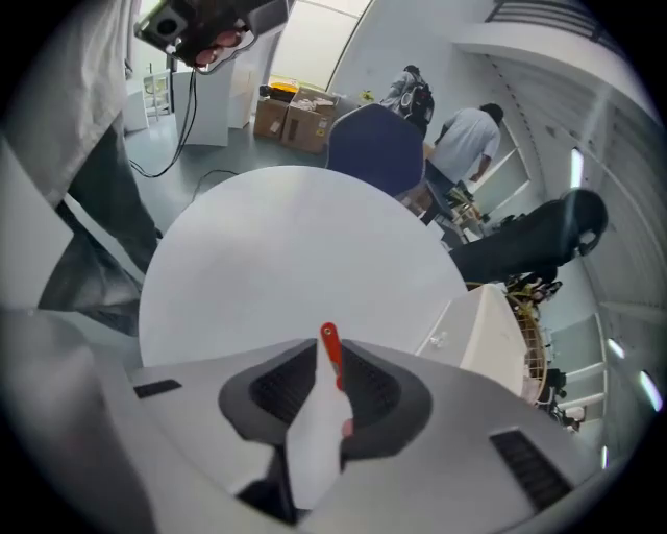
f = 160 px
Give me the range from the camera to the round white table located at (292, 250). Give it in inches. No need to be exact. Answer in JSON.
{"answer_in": 7}
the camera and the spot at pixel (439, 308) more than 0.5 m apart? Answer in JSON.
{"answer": false}
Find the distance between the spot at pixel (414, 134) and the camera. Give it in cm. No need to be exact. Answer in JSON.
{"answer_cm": 54}
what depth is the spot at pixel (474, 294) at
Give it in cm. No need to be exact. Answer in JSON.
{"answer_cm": 17}
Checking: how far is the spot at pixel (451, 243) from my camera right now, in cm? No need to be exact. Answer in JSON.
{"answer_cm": 85}
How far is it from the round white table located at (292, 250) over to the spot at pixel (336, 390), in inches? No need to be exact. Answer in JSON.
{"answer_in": 5}
